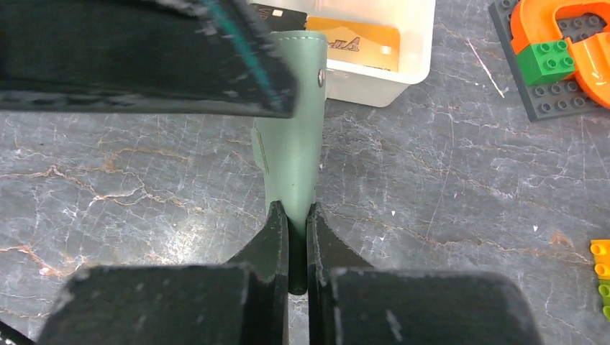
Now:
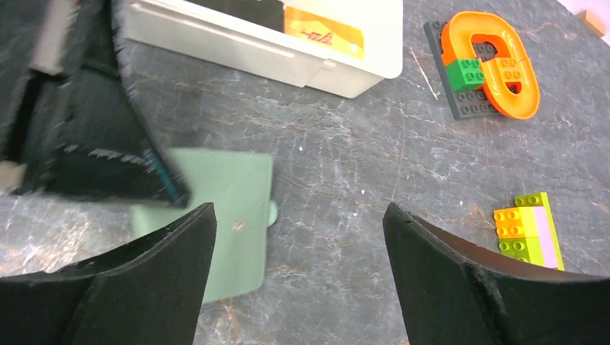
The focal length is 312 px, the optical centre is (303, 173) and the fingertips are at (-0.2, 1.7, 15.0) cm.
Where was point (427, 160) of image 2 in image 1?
[485, 174]
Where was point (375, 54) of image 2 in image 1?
[407, 55]
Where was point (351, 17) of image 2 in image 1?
[384, 16]
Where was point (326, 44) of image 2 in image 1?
[351, 50]
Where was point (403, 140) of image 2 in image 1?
[451, 151]
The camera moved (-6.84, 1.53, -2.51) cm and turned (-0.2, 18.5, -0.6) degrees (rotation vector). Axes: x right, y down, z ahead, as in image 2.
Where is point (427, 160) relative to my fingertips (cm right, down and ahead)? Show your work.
In image 1: (485, 174)
Lens distortion: small
Without the rotation = (485, 174) rotated by (0.2, -18.5, 0.6) degrees = (368, 174)
Shift in x = 368 − 427 = -59 px
Pixels from centre = 368 − 303 = 65 px
Depth = (focal length × move right − pixels from centre × move ahead) / shift = (312 × (-6.84) − 65 × (-2.51)) / (-59) = (-2134.08 − (-163.15)) / (-59) = -1970.93 / (-59) = 33.4 cm
Right of the camera = (x − centre x) × depth / focal length = (427 − 303) × 33.4 / 312 = 13.3 cm
Down from the camera = (y − centre y) × depth / focal length = (160 − 173) × 33.4 / 312 = -1.4 cm
From the fingertips = (right, down, depth) − fingertips = (13.3, -1.4, 33.4) − (-0.2, 1.7, 15.0) = (13.5, -3.1, 18.4) cm
Between the fingers? no
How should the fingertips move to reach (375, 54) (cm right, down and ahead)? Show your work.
In image 1: (407, 55)
Lens distortion: small
Without the rotation = (407, 55) rotated by (0.2, -18.5, 0.6) degrees = (304, 60)
Shift in x = 304 − 375 = -71 px
Pixels from centre = 304 − 303 = 1 px
Depth = (focal length × move right − pixels from centre × move ahead) / shift = (312 × (-6.84) − 1 × (-2.51)) / (-71) = (-2134.08 − (-2.51)) / (-71) = -2131.57 / (-71) = 30.0 cm
Right of the camera ≈ 6.9 cm
Down from the camera ≈ -11.6 cm
From the fingertips = (right, down, depth) − fingertips = (6.9, -11.6, 30.0) − (-0.2, 1.7, 15.0) = (7.1, -13.3, 15.0) cm
Between the fingers? no
